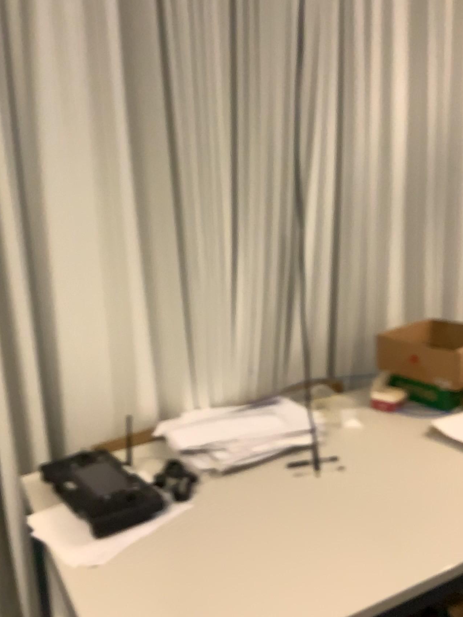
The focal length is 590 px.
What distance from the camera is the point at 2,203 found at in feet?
4.86

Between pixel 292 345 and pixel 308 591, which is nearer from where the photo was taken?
pixel 308 591

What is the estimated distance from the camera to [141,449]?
1.62 metres

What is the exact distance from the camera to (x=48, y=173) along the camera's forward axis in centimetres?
156

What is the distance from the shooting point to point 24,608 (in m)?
1.69

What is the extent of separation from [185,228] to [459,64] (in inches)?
50.9

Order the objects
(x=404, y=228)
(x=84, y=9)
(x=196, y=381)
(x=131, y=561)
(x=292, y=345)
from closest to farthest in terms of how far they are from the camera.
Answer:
(x=131, y=561)
(x=84, y=9)
(x=196, y=381)
(x=292, y=345)
(x=404, y=228)

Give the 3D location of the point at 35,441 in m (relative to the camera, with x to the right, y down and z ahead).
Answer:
(-0.57, 0.39, 1.73)

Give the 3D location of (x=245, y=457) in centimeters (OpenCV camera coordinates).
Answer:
(4, 38, 151)

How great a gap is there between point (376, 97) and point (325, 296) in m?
0.73

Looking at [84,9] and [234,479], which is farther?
[84,9]

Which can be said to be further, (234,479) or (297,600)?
(234,479)

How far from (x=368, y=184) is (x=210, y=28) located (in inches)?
31.2

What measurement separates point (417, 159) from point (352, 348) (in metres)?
0.75

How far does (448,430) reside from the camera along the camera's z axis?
5.34 feet

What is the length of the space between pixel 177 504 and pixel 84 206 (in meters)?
0.86

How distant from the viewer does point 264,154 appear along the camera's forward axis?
186 centimetres

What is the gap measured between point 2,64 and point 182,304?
829 mm

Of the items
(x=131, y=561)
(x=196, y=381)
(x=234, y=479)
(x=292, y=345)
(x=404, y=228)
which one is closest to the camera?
(x=131, y=561)

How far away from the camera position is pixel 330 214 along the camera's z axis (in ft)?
6.75

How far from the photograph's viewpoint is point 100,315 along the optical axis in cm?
176

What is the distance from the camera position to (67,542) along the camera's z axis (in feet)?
3.92

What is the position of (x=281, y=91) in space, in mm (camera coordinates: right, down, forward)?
(156, -680, 1843)
